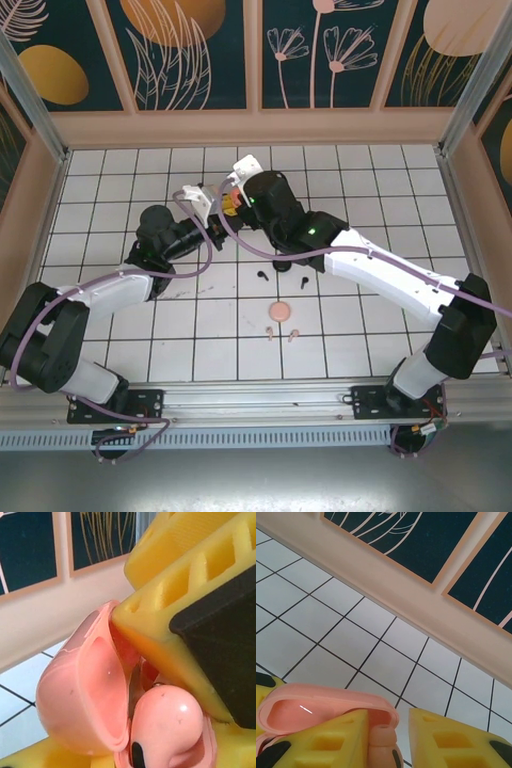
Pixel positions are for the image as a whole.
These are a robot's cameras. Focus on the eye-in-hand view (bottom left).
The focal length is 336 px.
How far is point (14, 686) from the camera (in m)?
0.503
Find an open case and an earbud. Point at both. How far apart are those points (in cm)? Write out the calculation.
Open case: pixel (82, 692), depth ~ 6.7 cm
Earbud: pixel (163, 722), depth ~ 7.2 cm
Offset across the image ~ 1.8 cm
Depth offset = 7.2 - 6.7 = 0.5 cm
Straight-line distance = sqrt(offset across the image**2 + depth offset**2) = sqrt(1.8**2 + 0.5**2) = 1.9 cm
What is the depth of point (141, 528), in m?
0.809
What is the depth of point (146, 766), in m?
0.072
